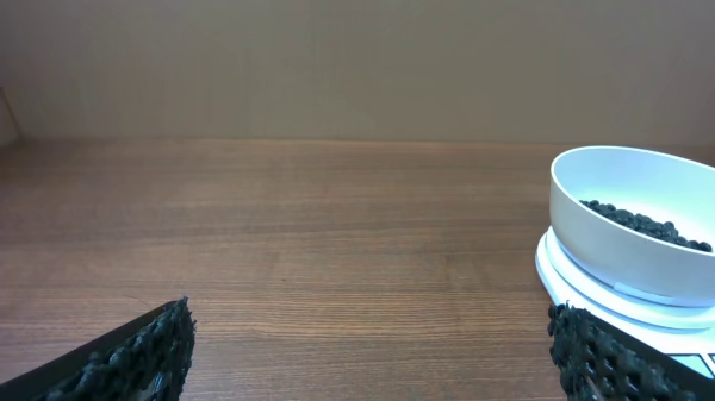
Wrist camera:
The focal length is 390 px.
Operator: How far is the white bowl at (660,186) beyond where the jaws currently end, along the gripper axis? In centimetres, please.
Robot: 25.7 cm
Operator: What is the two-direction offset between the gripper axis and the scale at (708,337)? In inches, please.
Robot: right: 9.2 in; down: 5.7 in
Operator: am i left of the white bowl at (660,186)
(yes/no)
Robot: yes
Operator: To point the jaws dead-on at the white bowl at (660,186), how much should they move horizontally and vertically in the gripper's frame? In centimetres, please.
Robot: right: 26.4 cm; down: 8.6 cm
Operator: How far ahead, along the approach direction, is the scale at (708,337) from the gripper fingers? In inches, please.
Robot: 5.1 in
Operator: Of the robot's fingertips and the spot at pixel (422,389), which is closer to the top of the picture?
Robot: the robot's fingertips
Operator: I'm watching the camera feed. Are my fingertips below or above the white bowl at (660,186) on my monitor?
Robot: below
